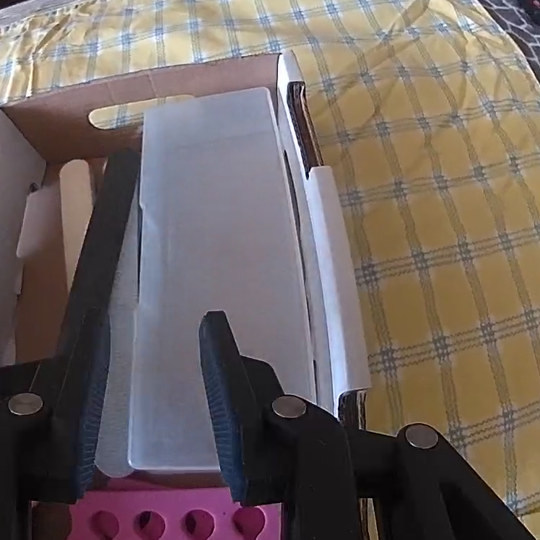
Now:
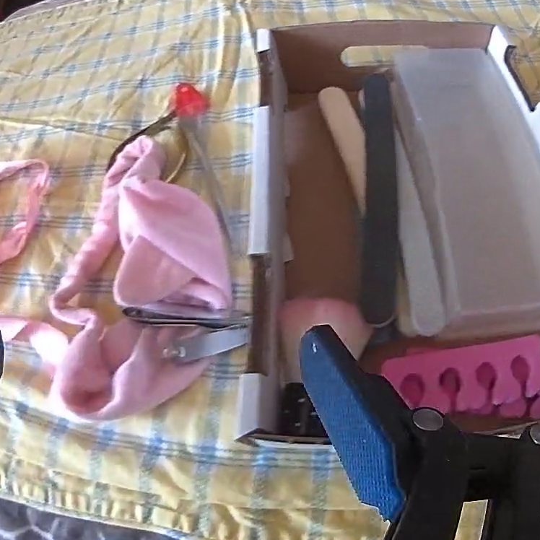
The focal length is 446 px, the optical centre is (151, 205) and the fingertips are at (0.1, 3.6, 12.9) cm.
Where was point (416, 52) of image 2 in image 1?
[175, 104]
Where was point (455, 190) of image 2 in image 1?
[182, 293]
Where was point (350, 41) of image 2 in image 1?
[94, 103]
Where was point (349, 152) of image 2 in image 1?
[71, 245]
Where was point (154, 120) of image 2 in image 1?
out of view
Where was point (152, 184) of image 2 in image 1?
out of view
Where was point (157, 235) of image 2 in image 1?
out of view
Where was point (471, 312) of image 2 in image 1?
[152, 468]
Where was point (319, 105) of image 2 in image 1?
[60, 184]
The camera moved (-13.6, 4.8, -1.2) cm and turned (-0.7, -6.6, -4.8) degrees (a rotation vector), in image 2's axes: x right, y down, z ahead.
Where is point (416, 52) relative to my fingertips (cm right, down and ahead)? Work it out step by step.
Match in image 1: (175, 104)
Lens distortion: too large to triangulate
Estimated depth ≈ 25.2 cm
Right of the camera ≈ 18.1 cm
Down from the camera ≈ -10.5 cm
From the fingertips = (right, down, depth) − fingertips = (18.1, -10.5, 25.2) − (0.1, 3.6, 12.9) = (18.0, -14.1, 12.3) cm
Between the fingers? no
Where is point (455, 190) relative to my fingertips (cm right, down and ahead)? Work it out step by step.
Match in image 1: (182, 293)
Lens distortion: too large to triangulate
Estimated depth ≈ 19.3 cm
Right of the camera ≈ 15.9 cm
Down from the camera ≈ -0.8 cm
From the fingertips = (right, down, depth) − fingertips = (15.9, -0.8, 19.3) − (0.1, 3.6, 12.9) = (15.8, -4.4, 6.4) cm
Between the fingers? no
